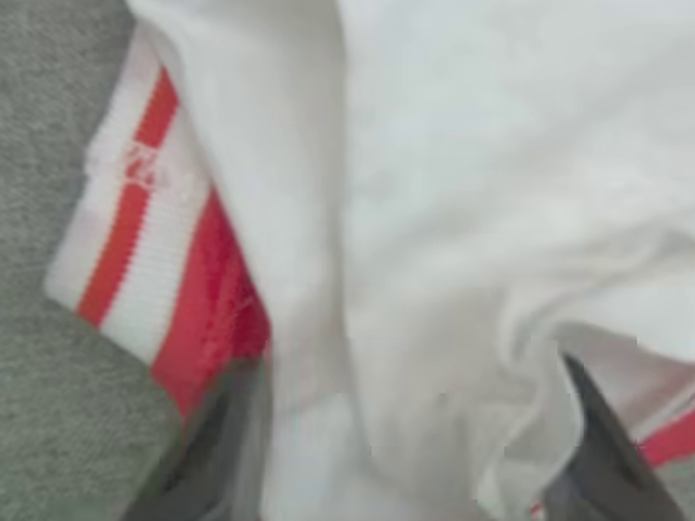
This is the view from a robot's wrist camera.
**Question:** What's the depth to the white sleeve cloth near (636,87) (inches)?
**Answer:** about 4.7 in

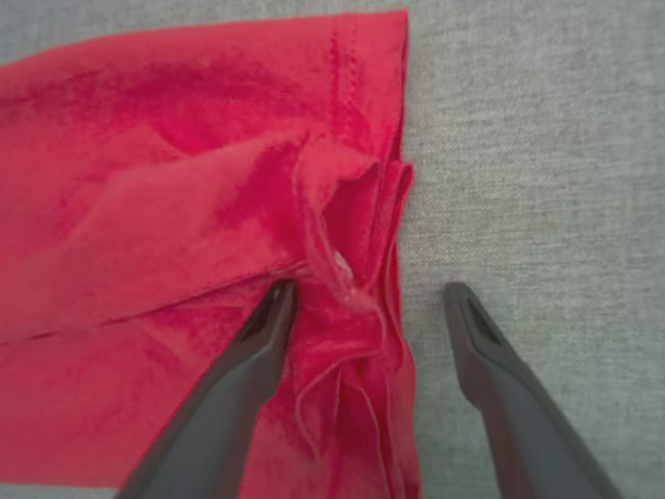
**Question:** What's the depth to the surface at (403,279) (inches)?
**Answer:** about 3.9 in

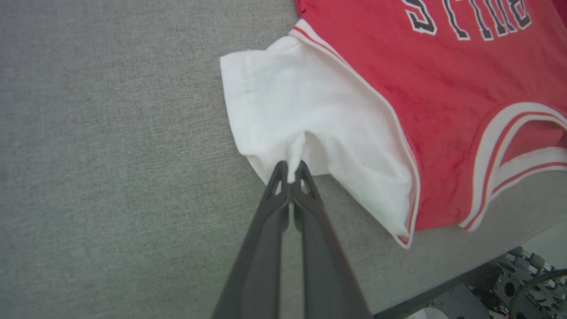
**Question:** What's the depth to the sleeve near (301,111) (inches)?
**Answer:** about 5.1 in

